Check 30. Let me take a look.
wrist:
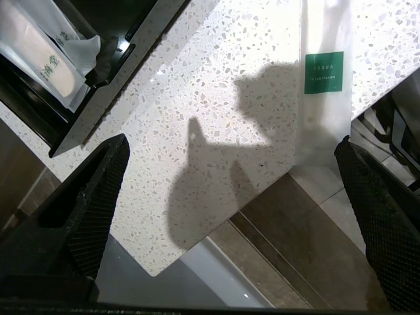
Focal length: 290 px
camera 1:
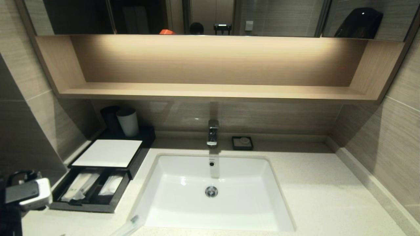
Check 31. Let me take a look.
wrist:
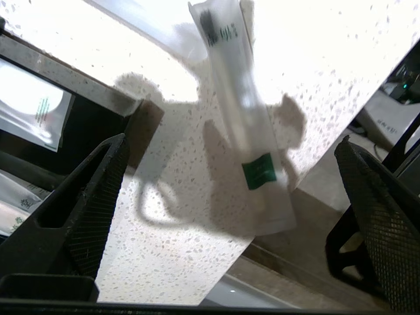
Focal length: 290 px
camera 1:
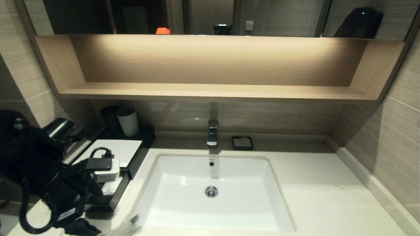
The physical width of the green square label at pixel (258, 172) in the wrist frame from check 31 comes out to three centimetres.
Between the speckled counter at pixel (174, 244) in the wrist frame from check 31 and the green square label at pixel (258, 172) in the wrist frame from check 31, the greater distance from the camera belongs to the speckled counter.
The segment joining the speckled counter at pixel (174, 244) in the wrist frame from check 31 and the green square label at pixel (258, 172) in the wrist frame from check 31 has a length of twelve centimetres.
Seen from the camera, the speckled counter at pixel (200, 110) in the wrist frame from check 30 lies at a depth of twenty-five centimetres.
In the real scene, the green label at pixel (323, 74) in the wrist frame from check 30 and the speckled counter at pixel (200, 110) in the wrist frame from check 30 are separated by ten centimetres, point to point.
